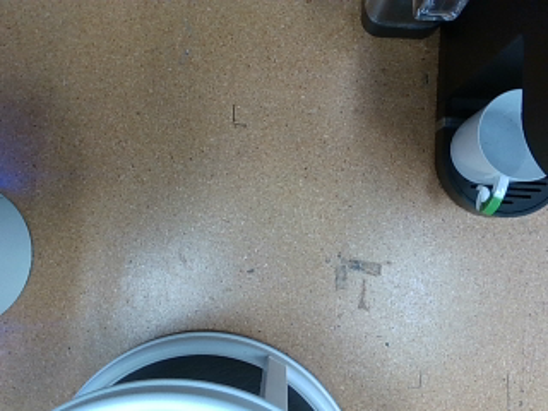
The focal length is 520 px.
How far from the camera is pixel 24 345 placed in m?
0.515

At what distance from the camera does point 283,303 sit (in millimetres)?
515

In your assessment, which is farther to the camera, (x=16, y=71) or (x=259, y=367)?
(x=16, y=71)

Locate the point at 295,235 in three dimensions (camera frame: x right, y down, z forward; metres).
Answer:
(0.013, 0.030, 0.518)

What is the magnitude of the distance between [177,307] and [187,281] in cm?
2.7

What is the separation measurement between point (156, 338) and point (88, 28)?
1.037 feet

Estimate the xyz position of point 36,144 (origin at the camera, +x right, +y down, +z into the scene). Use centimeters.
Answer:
(-24.4, -6.0, 52.6)

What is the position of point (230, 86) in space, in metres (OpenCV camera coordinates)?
(-0.052, -0.119, 0.526)

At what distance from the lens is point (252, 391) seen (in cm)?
45.7

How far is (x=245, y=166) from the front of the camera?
1.713 feet

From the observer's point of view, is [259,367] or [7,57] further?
[7,57]

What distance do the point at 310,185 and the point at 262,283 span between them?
0.353 ft

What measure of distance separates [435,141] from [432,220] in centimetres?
7.7

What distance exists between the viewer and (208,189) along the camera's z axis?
521 mm

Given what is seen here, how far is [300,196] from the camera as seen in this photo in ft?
1.706

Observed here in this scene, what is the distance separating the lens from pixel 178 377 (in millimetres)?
460

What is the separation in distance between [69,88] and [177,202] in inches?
6.21

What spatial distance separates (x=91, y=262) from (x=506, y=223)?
16.07 inches

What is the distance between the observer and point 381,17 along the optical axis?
0.491 metres

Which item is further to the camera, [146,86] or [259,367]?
[146,86]

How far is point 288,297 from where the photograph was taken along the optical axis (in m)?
0.515
